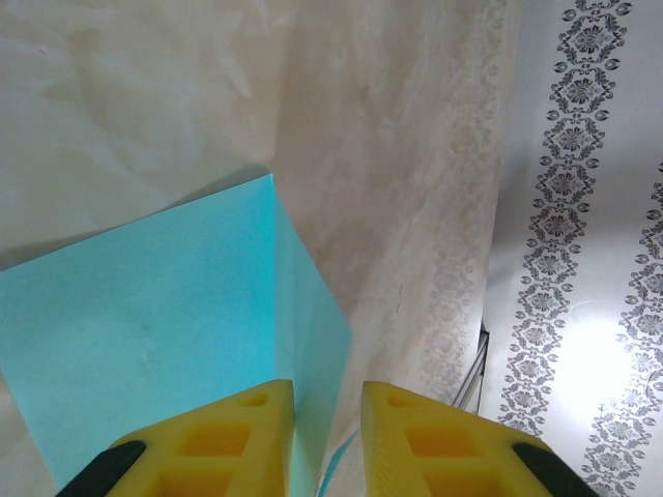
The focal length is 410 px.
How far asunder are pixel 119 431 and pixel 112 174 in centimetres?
7.3

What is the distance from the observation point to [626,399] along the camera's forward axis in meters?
0.585

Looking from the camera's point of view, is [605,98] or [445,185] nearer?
[445,185]

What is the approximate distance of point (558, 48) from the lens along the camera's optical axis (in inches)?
20.39

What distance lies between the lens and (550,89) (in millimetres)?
535

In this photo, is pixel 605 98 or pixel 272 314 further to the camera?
pixel 605 98

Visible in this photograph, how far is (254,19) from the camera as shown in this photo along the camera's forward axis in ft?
0.436

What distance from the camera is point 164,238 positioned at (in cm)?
11.9

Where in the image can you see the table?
[155, 94]

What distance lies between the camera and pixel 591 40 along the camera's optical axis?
500 millimetres

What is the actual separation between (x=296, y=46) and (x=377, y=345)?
7.51 inches

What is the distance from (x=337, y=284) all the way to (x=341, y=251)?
0.017 meters

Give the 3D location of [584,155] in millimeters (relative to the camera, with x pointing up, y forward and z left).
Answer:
(127, 534, -344)

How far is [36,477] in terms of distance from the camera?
0.329 feet

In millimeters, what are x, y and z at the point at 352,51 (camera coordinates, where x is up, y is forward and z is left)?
(92, 186, -13)

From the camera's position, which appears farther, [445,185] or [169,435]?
[445,185]

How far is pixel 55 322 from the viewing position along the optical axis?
97mm

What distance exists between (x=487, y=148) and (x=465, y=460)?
1.425 feet
